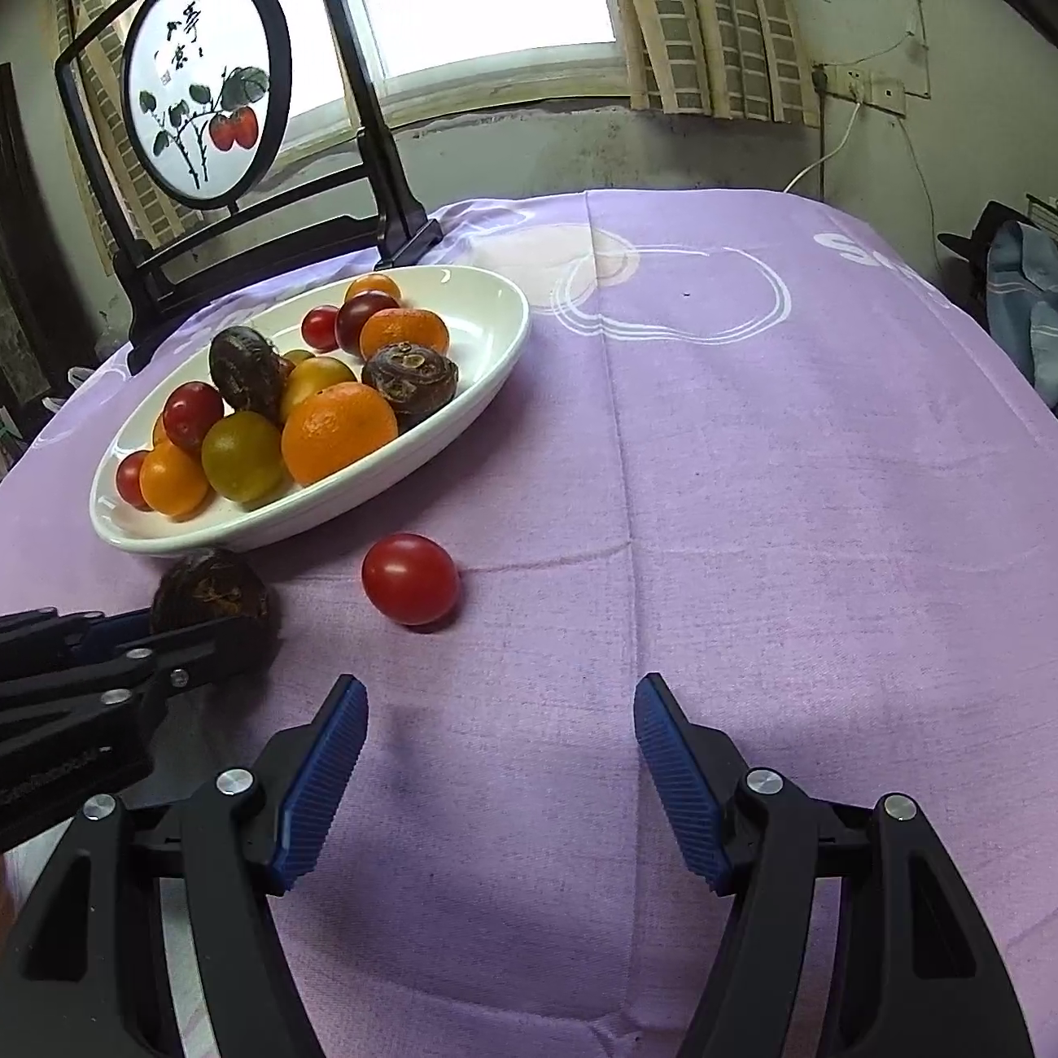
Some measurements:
Would the gripper, opening to 66 millimeters, be wide enough for the red tomato at pixel (411, 578)? Write 1 for yes and 0 for no.
=> 1
Is the white oval plate at pixel (483, 310) positioned on the right or on the left of the round dark fruit at pixel (248, 369), as seen in the image?
=> Right.
Tell me whether the red tomato at pixel (411, 578) needs to go down or up in the image to reach the round dark fruit at pixel (248, 369).
=> Up.
